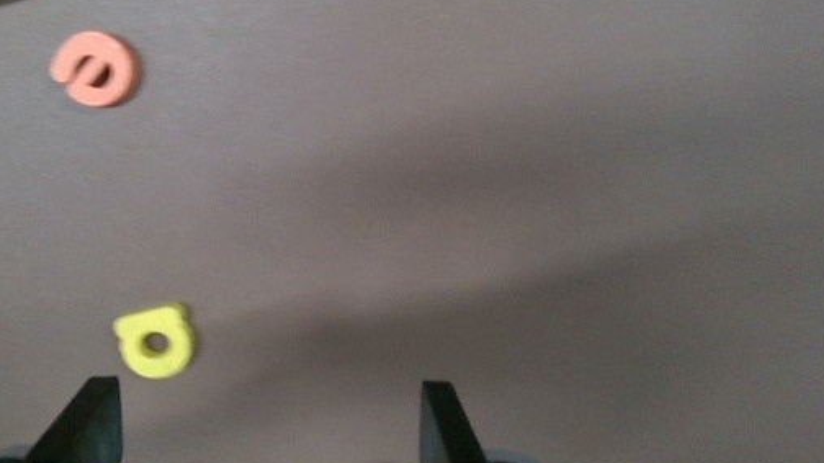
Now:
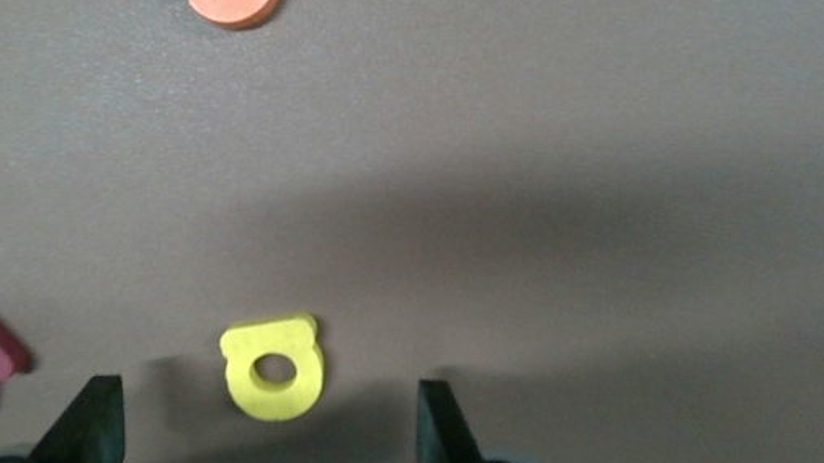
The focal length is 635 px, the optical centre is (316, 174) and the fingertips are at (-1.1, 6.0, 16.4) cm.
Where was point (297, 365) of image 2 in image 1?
[171, 339]
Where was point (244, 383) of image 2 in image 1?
[134, 354]
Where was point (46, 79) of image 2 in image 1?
out of view
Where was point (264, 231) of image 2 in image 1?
[141, 245]
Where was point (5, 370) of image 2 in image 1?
out of view
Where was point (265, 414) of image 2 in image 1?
[153, 374]
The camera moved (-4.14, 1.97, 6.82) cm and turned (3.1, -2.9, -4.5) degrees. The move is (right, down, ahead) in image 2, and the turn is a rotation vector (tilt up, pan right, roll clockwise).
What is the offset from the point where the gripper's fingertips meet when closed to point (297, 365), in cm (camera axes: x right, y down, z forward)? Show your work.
In image 1: (171, 339)
Lens distortion: small
Without the rotation = (171, 339) rotated by (-3.1, 2.9, 4.5) degrees = (189, 363)
Disparity in x = 189 - 297 = -108 px
Pixels from centre = 189 - 316 = -127 px
Depth = (focal length * move right - pixels from centre * move ahead) / disparity = (635 * (-4.14) - (-127) * 6.82) / (-108) = (-2628.9 - (-866.14)) / (-108) = -1762.76 / (-108) = 16.3 cm
Right of the camera = (x - centre x) * depth / focal length = (297 - 316) * 16.3 / 635 = -0.5 cm
Down from the camera = (y - centre y) * depth / focal length = (365 - 174) * 16.3 / 635 = 4.9 cm
Offset = (right, down, depth) - fingertips = (-0.5, 4.9, 16.3) - (-1.1, 6.0, 16.4) = (0.6, -1.1, -0.1) cm
Would closing now pinch that exact spot? maybe
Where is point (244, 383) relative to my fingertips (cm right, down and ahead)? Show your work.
In image 1: (134, 354)
Lens distortion: small
Without the rotation = (134, 354) rotated by (-3.1, 2.9, 4.5) degrees = (151, 375)
Disparity in x = 151 - 244 = -93 px
Pixels from centre = 151 - 316 = -165 px
Depth = (focal length * move right - pixels from centre * move ahead) / disparity = (635 * (-4.14) - (-165) * 6.82) / (-93) = (-2628.9 - (-1125.3)) / (-93) = -1503.6 / (-93) = 16.2 cm
Right of the camera = (x - centre x) * depth / focal length = (244 - 316) * 16.2 / 635 = -1.8 cm
Down from the camera = (y - centre y) * depth / focal length = (383 - 174) * 16.2 / 635 = 5.3 cm
Offset = (right, down, depth) - fingertips = (-1.8, 5.3, 16.2) - (-1.1, 6.0, 16.4) = (-0.7, -0.7, -0.2) cm
Would closing now pinch that exact spot? yes
